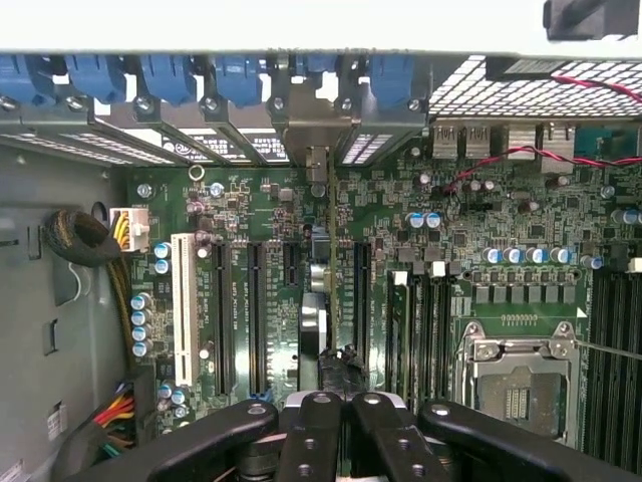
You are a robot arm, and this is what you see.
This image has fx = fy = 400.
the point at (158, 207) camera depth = 22.7 centimeters
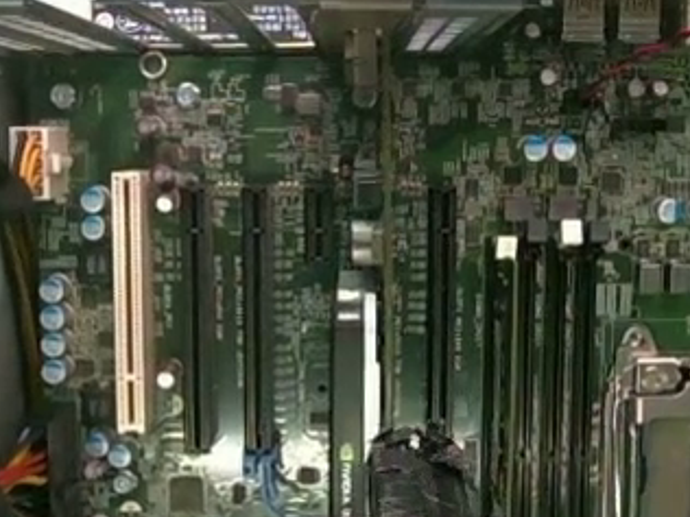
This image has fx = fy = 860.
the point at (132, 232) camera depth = 27.7 centimeters
